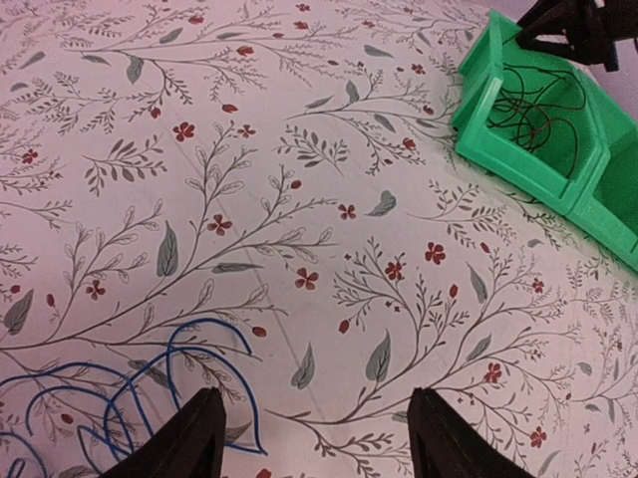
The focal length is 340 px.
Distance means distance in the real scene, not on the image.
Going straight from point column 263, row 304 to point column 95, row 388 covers 11.2 cm.
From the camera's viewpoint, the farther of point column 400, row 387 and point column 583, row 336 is point column 583, row 336.
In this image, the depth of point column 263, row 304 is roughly 19.0 cm.
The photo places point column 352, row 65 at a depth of 28.8 cm.
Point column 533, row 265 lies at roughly 24.4 cm from the camera.
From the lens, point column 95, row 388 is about 14.9 cm away.
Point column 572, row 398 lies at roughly 20.4 cm from the camera.
